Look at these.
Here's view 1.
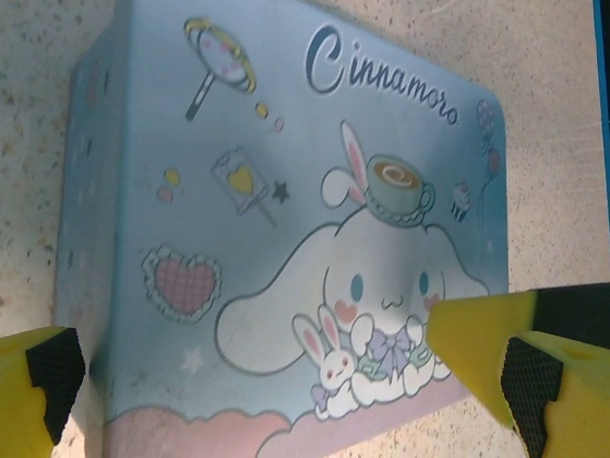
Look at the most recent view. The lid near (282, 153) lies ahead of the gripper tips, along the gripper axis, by 39 millimeters.
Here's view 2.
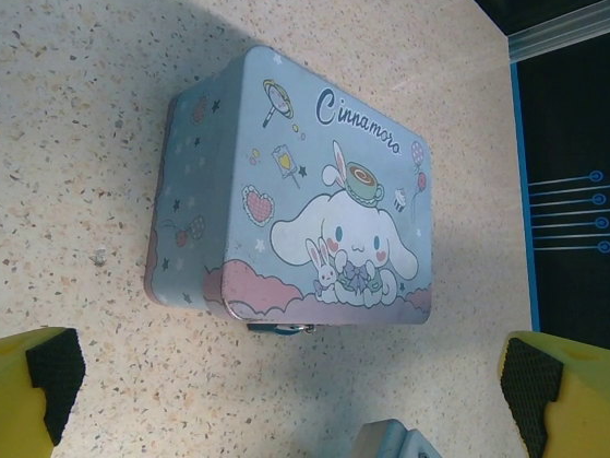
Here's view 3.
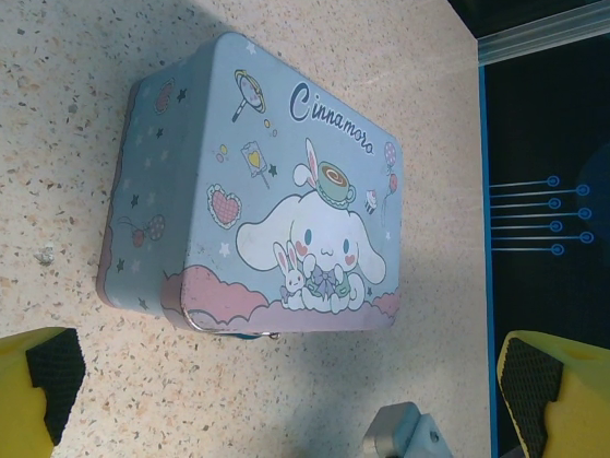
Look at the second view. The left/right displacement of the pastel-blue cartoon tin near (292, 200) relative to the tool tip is 2 millimeters to the right.
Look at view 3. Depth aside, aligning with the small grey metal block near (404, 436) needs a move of 66 millimeters to the right and 155 millimeters down.
